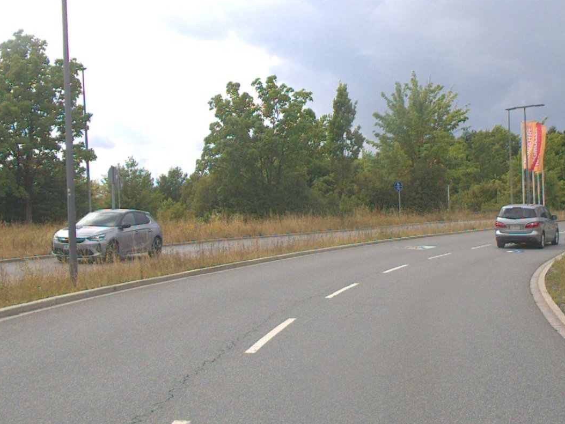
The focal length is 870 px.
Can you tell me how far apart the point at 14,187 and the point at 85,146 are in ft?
14.5

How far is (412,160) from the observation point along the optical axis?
64173mm

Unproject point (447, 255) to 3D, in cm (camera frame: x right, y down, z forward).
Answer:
(527, 133, 2739)

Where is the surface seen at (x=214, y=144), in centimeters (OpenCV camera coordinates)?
(-409, -391, 5345)

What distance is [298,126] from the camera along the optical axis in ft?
168

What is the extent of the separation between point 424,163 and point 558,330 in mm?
50901

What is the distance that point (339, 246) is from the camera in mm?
30948

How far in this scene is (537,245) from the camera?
31.2 meters

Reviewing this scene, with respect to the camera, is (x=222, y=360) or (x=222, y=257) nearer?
(x=222, y=360)

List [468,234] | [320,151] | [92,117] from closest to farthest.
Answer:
[468,234] < [92,117] < [320,151]

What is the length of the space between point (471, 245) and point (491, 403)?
27.1 metres

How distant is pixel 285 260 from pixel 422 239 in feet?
47.0

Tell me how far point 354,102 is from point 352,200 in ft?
32.4

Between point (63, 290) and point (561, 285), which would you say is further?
point (561, 285)

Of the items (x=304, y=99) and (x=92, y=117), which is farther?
(x=304, y=99)

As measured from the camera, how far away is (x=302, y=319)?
1206cm

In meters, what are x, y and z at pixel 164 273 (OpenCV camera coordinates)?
(-2.58, 1.28, 19.37)

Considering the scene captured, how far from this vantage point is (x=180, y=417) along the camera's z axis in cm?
644

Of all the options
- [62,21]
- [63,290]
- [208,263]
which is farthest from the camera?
[208,263]

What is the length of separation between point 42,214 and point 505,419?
4267cm

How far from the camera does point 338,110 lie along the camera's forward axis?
48963mm

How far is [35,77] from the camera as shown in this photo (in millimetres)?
44816

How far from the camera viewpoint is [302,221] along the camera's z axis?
46.0m
